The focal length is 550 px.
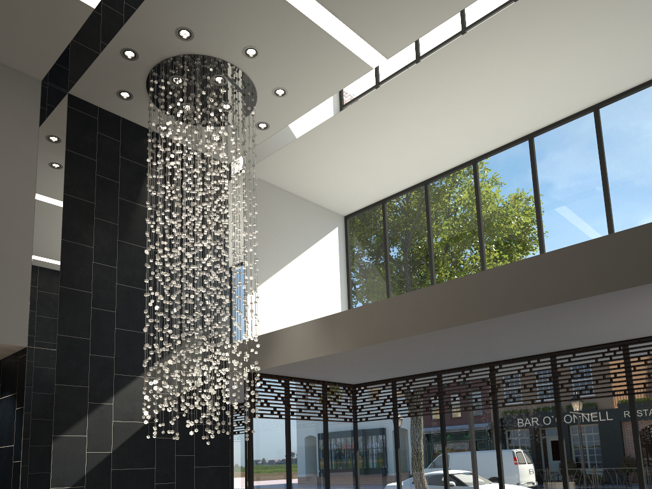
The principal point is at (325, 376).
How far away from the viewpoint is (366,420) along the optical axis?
921cm

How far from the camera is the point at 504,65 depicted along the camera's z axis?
6353 millimetres

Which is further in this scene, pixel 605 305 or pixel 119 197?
pixel 119 197

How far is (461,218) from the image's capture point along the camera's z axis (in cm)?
837

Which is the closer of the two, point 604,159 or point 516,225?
point 604,159

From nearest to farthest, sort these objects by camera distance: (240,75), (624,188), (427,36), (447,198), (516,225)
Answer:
(427,36), (240,75), (624,188), (516,225), (447,198)

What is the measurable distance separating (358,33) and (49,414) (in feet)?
17.2

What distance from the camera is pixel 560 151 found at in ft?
24.3

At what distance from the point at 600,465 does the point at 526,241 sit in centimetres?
314

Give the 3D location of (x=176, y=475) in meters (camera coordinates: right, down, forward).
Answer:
(-1.88, 1.25, 6.91)

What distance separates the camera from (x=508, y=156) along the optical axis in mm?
7928

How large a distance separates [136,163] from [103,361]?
2661mm

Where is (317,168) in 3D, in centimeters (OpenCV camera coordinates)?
(-13, -319, 842)

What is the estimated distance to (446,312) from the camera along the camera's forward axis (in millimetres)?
5698

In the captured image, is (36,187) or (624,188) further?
(624,188)

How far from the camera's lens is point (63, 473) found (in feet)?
19.5

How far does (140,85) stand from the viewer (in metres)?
6.47

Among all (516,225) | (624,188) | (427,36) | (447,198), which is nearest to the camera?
(427,36)

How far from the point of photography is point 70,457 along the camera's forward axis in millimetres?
6012

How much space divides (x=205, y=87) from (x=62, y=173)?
1967mm

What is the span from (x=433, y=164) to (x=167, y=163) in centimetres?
411

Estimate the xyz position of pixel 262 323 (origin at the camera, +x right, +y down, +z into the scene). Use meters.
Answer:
(-0.97, -0.80, 8.29)

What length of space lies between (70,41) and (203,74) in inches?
54.7
